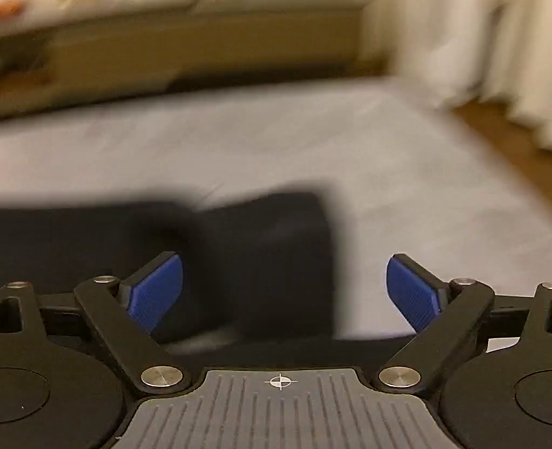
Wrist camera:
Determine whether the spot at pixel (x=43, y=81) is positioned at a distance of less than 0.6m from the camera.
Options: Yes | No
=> No
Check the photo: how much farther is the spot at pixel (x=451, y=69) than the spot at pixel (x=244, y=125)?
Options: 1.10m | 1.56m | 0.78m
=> 1.10m
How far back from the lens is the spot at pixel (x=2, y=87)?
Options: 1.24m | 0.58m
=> 1.24m
